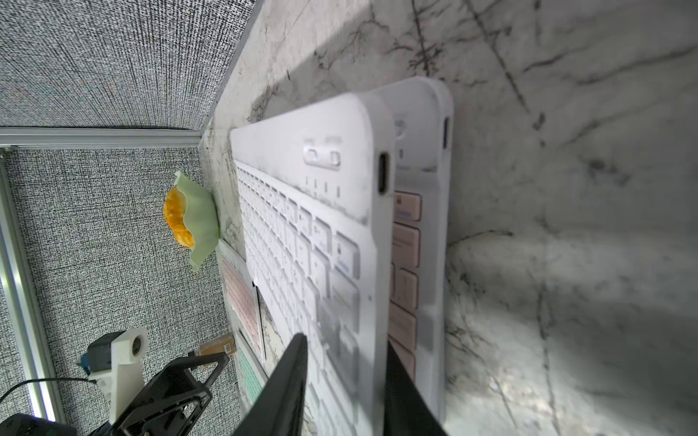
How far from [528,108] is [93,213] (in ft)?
2.865

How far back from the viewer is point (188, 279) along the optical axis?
74.0 cm

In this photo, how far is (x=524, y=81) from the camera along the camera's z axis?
0.072m

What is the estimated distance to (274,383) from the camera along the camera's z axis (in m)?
0.069

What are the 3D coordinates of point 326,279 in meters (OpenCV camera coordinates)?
(-0.005, 0.023, 0.088)

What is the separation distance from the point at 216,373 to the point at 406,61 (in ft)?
1.362

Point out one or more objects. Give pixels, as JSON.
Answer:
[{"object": "pink keypad", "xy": [406, 245]}]

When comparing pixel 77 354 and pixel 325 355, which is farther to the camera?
pixel 77 354

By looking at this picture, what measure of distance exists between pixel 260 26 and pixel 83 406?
36.26 inches

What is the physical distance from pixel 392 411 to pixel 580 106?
89 millimetres

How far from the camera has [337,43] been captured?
13.8 cm

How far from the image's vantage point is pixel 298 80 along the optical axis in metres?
0.179

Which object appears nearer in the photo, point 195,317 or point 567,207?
point 567,207

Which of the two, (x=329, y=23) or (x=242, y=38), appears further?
(x=242, y=38)

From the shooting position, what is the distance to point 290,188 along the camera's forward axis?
0.377 ft

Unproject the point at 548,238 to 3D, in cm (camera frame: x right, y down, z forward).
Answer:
(6.2, 0.8, 7.3)

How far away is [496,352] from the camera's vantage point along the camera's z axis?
91 mm

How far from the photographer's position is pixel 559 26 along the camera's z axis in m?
0.064
